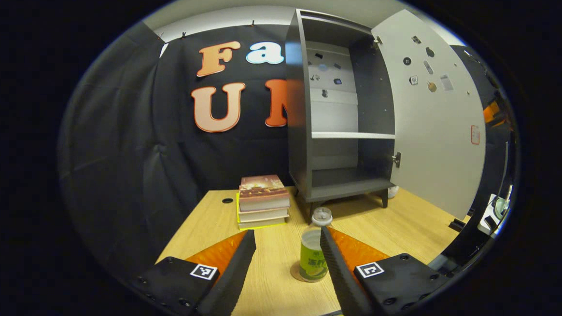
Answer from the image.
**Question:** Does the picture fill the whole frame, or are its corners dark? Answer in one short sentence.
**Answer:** The corners are dark because the wide-angle view is rounded off at the edges.

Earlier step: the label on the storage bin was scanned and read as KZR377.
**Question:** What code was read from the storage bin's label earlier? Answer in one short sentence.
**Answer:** The storage bin's label was read as KZR377.

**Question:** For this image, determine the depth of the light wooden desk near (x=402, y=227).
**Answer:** 370 millimetres.

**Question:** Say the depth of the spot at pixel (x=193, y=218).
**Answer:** 517 millimetres.

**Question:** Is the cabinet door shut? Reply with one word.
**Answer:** No

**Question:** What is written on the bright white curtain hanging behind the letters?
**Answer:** The curtain behind the letters is black, not white.

